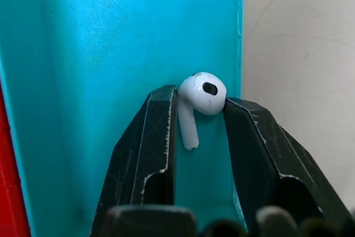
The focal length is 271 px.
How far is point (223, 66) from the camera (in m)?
0.108
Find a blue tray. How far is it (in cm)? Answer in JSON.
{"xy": [90, 60], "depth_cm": 10.0}
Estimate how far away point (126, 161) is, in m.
0.061
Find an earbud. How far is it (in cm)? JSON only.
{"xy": [200, 98], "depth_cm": 9.1}
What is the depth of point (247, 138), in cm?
7.4
